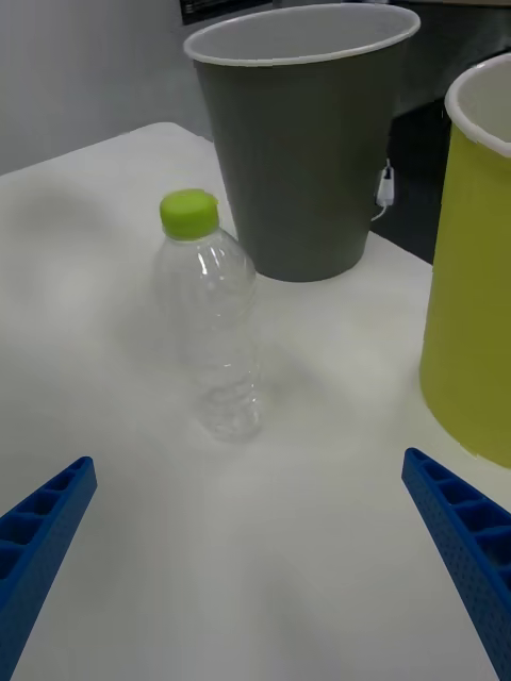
<question>Please work out how wide the bottle is. (in cm)</question>
<answer>5.1 cm.</answer>
<question>How far should the jaws open to grab the lime-green cap, in cm?</question>
<answer>3.0 cm.</answer>
